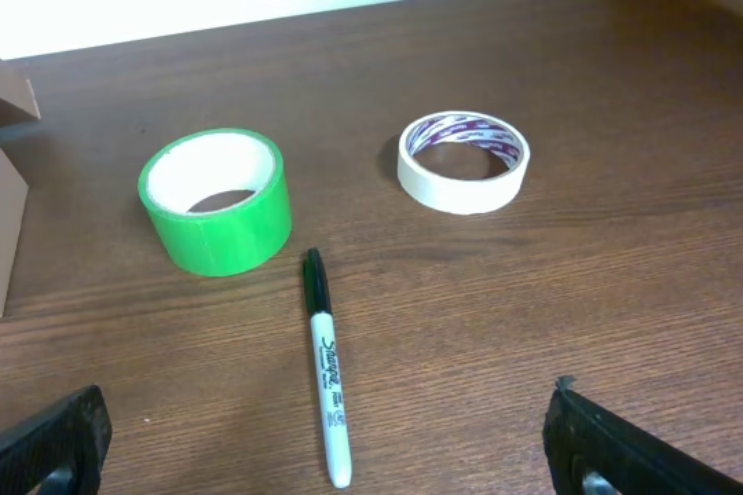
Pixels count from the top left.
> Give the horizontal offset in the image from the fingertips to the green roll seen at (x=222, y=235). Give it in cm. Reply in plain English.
I need to move sideways to line up with the green roll seen at (x=222, y=235), and the move is 6.2 cm left.
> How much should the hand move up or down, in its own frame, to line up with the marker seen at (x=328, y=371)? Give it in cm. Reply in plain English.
In the gripper's frame, the vertical correction needed to align with the marker seen at (x=328, y=371) is 8.1 cm down.
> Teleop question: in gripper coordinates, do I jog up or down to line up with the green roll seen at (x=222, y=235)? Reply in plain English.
In the end effector's frame, the vertical direction toward the green roll seen at (x=222, y=235) is down.
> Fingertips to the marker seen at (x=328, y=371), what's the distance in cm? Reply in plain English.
From the fingertips, the distance to the marker seen at (x=328, y=371) comes to 13.5 cm.
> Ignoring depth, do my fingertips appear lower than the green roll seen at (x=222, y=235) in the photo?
Yes.
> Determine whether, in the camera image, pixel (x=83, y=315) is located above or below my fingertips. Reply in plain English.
In the camera image, pixel (x=83, y=315) is above the fingertips.
